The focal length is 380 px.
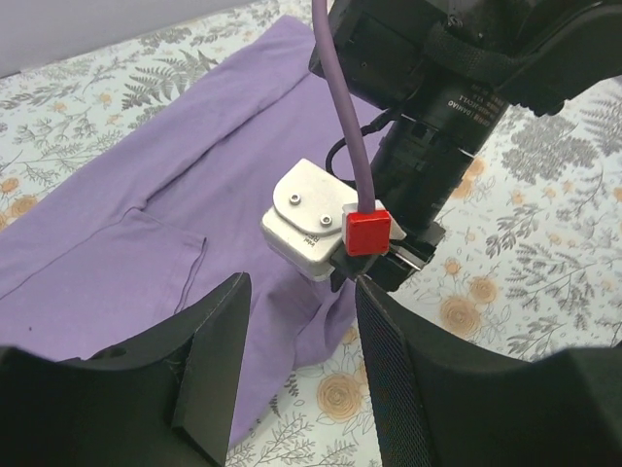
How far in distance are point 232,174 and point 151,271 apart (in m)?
0.146

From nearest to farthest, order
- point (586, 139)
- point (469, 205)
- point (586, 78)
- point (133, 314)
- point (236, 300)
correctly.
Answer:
point (236, 300), point (586, 78), point (133, 314), point (469, 205), point (586, 139)

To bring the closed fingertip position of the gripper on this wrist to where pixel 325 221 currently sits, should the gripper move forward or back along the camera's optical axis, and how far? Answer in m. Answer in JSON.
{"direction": "forward", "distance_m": 0.030}

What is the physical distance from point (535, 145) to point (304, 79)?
0.330 meters

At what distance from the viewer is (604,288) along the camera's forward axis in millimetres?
405

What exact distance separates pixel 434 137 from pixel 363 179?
0.280ft

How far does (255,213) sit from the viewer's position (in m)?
0.427

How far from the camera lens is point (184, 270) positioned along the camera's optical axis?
385 mm

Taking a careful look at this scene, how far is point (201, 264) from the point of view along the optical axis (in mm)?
394

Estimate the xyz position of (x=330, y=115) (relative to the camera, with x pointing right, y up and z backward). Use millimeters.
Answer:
(37, 164, -514)

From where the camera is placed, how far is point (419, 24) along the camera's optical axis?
18.2cm

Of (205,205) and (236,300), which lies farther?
(205,205)

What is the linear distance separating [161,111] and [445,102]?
39.5 cm

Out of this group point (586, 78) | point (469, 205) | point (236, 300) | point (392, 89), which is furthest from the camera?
point (469, 205)

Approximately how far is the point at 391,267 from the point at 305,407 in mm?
179

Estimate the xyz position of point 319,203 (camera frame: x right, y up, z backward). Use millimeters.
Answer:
(8, 16, -184)

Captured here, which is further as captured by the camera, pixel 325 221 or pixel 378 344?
pixel 325 221

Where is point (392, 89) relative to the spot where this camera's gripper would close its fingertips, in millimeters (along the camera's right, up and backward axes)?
(49, 97, -55)

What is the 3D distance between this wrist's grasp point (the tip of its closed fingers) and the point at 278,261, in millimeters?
251

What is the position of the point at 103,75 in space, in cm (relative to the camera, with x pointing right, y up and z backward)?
(-28.4, 23.0, -53.6)

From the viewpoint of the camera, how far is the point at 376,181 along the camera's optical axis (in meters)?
0.241

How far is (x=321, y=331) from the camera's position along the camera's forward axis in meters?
0.345

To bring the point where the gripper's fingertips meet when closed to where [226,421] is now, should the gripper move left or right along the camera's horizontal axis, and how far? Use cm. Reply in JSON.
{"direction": "left", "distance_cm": 2.1}

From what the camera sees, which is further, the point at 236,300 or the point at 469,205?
the point at 469,205

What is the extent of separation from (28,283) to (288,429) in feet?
0.944

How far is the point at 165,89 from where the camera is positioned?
1.732 feet

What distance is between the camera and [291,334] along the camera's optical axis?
0.340m
